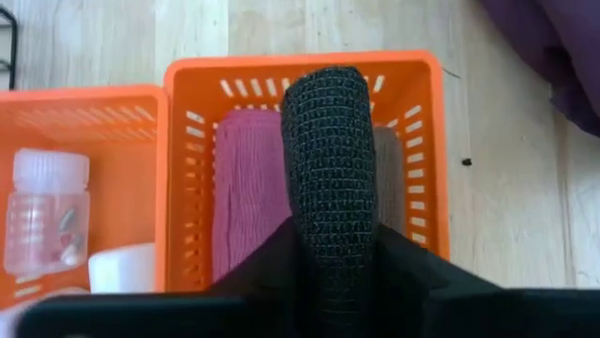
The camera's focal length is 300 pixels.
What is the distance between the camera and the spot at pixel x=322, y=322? about 77 millimetres
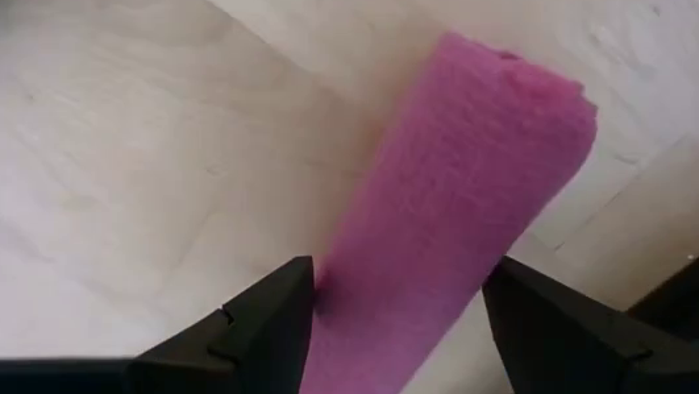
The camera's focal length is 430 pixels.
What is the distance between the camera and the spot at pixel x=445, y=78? about 84 millimetres
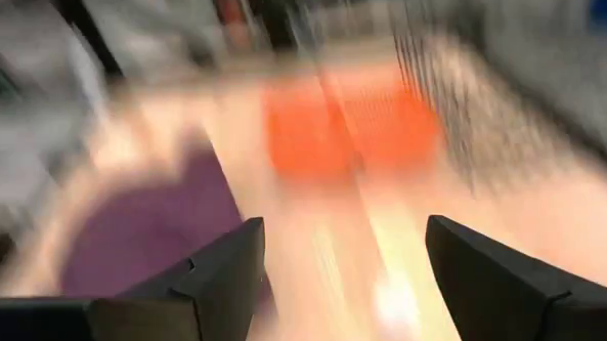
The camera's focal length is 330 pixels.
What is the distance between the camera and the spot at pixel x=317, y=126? about 480 millimetres
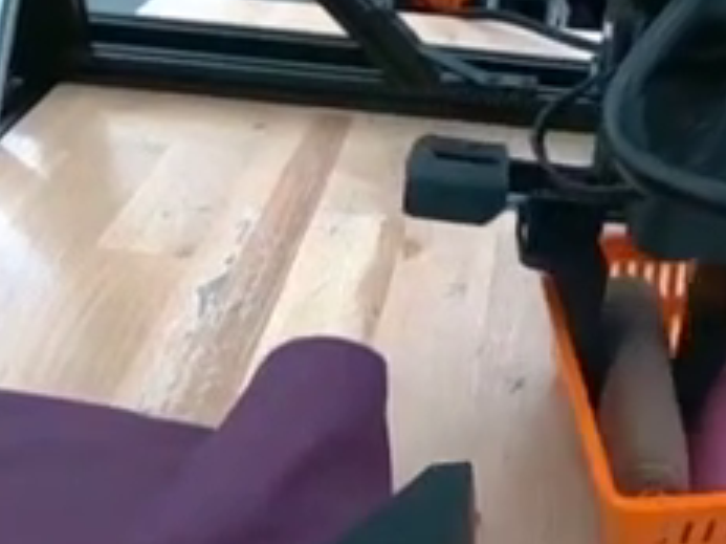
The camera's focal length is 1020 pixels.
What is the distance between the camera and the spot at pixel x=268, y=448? about 269 millimetres
